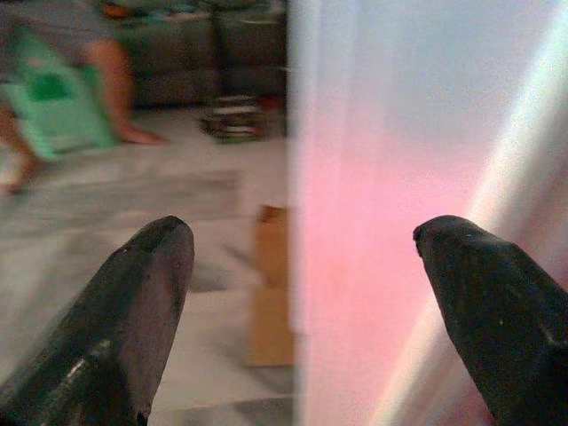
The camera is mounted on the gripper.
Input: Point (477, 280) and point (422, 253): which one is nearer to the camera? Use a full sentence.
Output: Between point (477, 280) and point (422, 253), the one that comes first in depth is point (477, 280).
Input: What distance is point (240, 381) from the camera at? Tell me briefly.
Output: The distance from the camera to point (240, 381) is 865 mm.
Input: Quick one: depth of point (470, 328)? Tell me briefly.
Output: Point (470, 328) has a depth from the camera of 78 mm.
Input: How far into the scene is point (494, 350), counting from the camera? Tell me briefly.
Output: The camera depth at point (494, 350) is 70 mm.
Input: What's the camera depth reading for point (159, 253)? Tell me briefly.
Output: Point (159, 253) has a depth from the camera of 76 mm.
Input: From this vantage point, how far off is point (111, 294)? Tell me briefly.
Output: The range from the camera to point (111, 294) is 64 mm.
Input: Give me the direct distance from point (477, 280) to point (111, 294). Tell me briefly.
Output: The distance separating point (477, 280) and point (111, 294) is roughly 73 mm.
